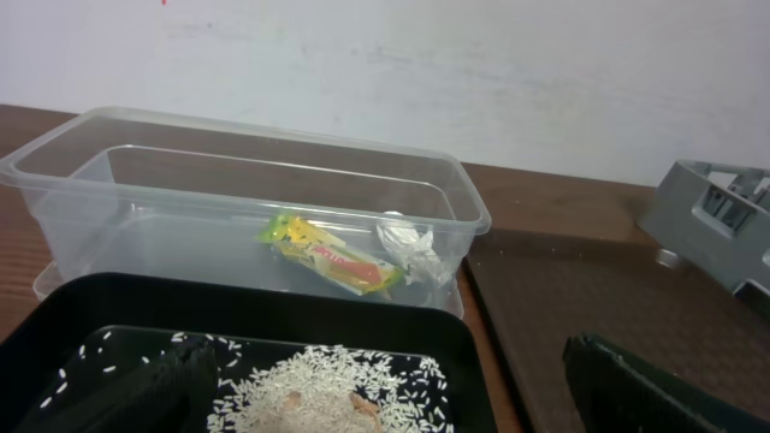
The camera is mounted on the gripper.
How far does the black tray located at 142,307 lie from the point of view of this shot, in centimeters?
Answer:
26.3 centimeters
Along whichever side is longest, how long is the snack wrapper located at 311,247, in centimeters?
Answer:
10.1 centimeters
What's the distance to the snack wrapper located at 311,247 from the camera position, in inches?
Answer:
10.6 inches
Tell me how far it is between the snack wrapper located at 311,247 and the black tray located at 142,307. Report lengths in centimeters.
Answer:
12.1 centimeters
